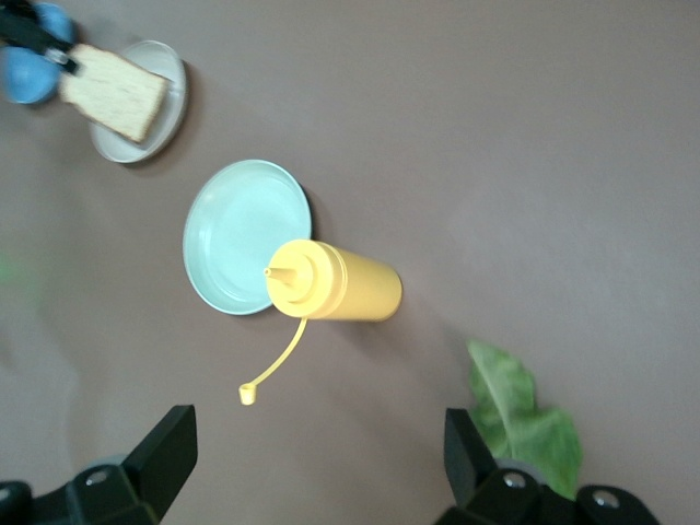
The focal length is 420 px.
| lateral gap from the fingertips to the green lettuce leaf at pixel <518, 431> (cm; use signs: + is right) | 16.2 |
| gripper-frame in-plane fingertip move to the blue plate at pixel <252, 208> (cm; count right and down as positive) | -11.8, -8.7 |
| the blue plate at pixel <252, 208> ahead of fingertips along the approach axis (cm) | 40.7 |
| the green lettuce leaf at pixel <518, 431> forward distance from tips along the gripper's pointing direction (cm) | 20.1 |
